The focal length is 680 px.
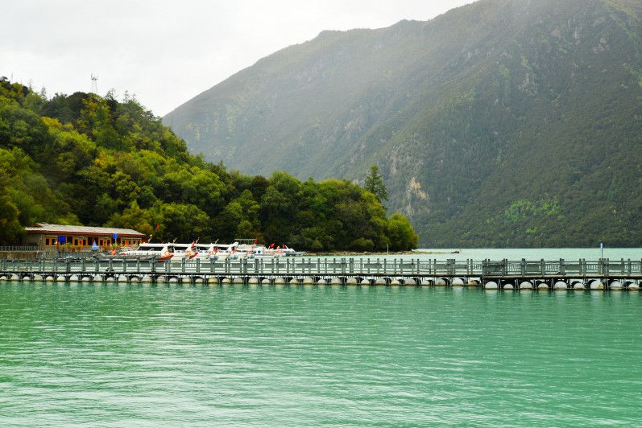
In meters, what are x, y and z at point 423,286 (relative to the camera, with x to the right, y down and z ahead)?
(8.71, 6.15, 57.81)

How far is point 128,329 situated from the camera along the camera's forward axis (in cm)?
3185

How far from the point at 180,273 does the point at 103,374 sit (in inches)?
1675

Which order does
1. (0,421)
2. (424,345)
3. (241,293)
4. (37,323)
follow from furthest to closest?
(241,293), (37,323), (424,345), (0,421)

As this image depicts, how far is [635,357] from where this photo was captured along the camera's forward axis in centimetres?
2407

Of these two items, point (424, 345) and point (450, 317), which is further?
point (450, 317)

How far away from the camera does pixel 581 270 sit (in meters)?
53.8

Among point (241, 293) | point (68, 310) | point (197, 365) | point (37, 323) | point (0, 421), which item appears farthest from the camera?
point (241, 293)

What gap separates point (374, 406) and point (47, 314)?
87.4 ft

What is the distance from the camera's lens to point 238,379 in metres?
20.4

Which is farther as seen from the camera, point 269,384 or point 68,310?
point 68,310

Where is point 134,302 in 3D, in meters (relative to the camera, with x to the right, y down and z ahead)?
(-12.54, 5.92, 45.60)

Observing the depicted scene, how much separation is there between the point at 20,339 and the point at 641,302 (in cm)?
3737

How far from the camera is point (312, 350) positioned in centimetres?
2569

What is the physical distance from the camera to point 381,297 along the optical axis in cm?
4911

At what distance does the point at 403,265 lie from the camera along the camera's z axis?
2326 inches

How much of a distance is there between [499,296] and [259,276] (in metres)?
22.4

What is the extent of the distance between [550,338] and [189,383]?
1611 cm

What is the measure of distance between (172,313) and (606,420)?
27.2 meters

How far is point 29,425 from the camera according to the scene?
1574 centimetres

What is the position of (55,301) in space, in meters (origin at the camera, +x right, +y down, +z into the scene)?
(-18.08, 5.97, 46.39)

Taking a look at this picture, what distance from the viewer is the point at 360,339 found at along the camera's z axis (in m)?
28.4

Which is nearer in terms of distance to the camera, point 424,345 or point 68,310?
point 424,345
